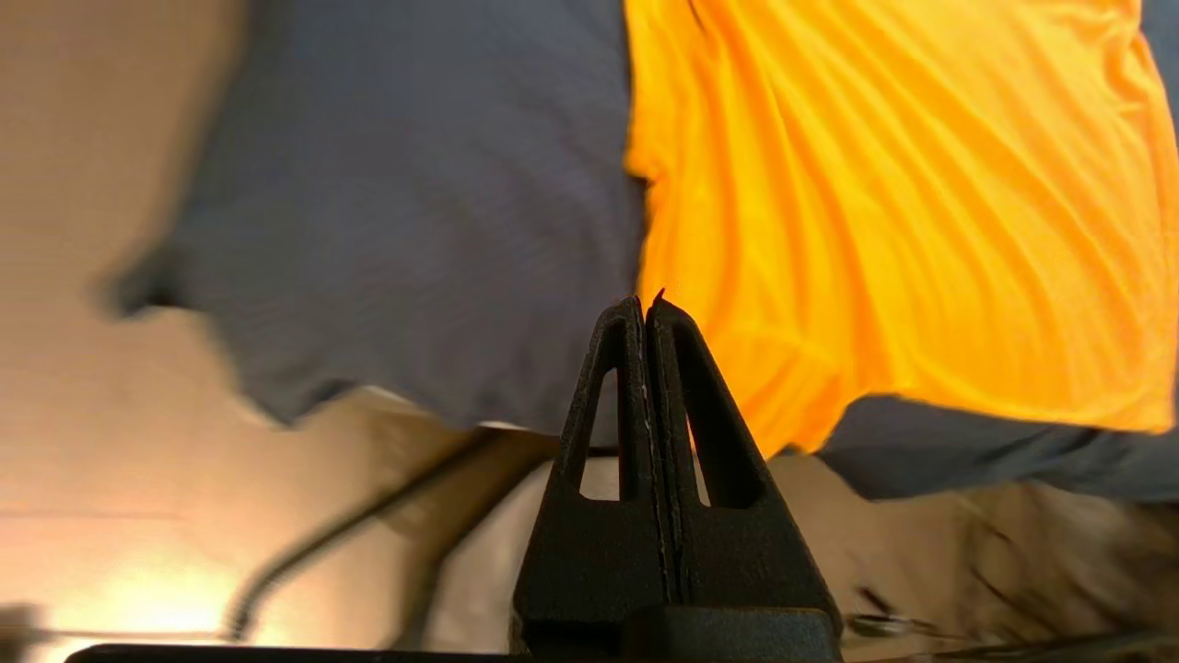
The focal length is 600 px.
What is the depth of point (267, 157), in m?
0.318
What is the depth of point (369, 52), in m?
0.324
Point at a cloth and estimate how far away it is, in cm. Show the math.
Pixel: (402, 240)
Edges: (184, 202), (643, 219)
Size in the image = √((643 - 184)² + (219 - 202)²) = 459 px
True size ≈ 26.4 cm
Depth = focal length × true size / size in the image = 600 × 26.4 / 459 = 34.5 cm
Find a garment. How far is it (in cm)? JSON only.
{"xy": [906, 159], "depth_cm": 46.8}
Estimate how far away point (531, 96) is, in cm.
34.2
